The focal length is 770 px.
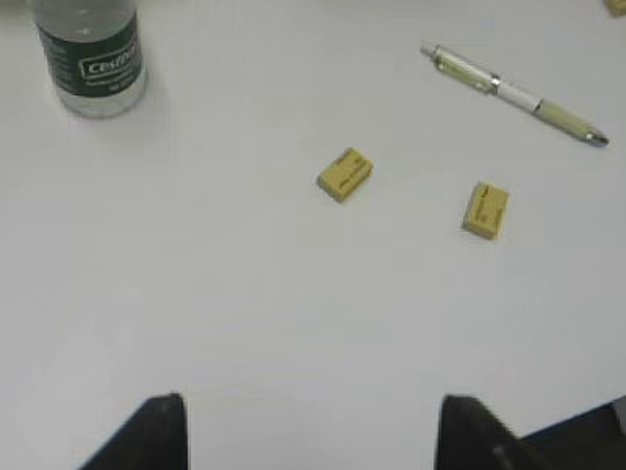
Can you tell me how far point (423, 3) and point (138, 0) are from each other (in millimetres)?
205

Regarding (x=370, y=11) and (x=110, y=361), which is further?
(x=370, y=11)

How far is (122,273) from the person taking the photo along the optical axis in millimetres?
448

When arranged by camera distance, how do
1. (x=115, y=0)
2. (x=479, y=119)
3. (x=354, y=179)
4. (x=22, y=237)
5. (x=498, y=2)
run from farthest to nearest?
(x=498, y=2), (x=479, y=119), (x=354, y=179), (x=22, y=237), (x=115, y=0)

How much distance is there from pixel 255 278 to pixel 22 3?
0.824 ft

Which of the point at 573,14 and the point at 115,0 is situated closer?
the point at 115,0

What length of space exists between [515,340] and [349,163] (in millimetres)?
149

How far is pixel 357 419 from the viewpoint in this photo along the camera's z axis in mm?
430

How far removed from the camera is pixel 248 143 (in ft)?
1.638

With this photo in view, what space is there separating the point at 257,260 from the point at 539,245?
0.593 ft

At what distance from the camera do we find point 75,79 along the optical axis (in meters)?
0.449

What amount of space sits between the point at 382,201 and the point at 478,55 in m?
0.143

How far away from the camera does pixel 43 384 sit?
0.414m

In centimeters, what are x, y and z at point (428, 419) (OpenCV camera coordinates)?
(6.5, 10.4, 43.6)

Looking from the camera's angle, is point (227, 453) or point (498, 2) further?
point (498, 2)

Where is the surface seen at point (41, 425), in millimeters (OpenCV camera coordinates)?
(-144, 101, 405)

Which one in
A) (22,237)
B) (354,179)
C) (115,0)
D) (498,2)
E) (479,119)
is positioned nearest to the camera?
(115,0)

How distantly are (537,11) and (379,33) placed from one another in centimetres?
12.5

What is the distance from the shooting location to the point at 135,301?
0.442 meters

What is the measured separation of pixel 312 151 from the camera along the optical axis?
50.3cm

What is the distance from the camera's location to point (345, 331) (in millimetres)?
452

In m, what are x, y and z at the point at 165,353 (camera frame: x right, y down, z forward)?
(-0.083, 0.067, 0.431)

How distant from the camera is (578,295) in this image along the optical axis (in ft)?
1.588
